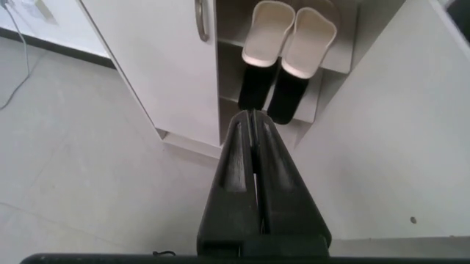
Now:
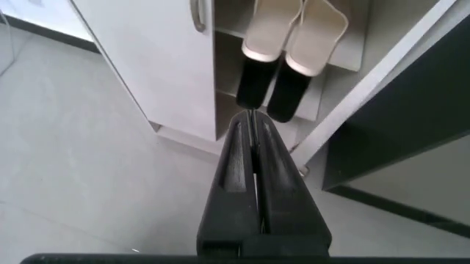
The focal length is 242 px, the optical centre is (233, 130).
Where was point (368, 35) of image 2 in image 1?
[356, 42]
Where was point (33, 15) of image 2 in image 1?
[48, 33]
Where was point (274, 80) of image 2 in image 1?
[273, 85]
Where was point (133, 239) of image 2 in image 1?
[141, 241]
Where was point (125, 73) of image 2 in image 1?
[136, 82]
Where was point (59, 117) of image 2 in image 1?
[70, 127]
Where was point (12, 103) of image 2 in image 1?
[27, 114]
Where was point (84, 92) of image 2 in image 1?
[93, 103]
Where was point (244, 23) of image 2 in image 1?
[244, 33]
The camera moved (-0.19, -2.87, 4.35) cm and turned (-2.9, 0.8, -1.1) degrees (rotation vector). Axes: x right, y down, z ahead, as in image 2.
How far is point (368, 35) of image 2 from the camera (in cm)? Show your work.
Same point in image 1: (356, 42)
Lens distortion: small
Corrected for the turn = (356, 42) rotated by (2.9, -0.8, 1.1) degrees = (356, 31)
Shift in x = 356 − 368 = -12 px
Pixels from centre = 356 − 233 = 123 px
Depth = (focal length × move right − pixels from centre × move ahead) ÷ shift = (242 × (-0.19) − 123 × 4.35) ÷ (-12) = (-45.98 − 535.05) ÷ (-12) = -581.03 ÷ (-12) = 48.4 cm
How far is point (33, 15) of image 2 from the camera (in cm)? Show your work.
Same point in image 1: (48, 33)
Lens distortion: small
Corrected for the turn = (48, 33) rotated by (2.9, -0.8, 1.1) degrees = (40, 14)
Shift in x = 40 − 33 = 7 px, too small to triangulate
Depth ≈ 109.2 cm
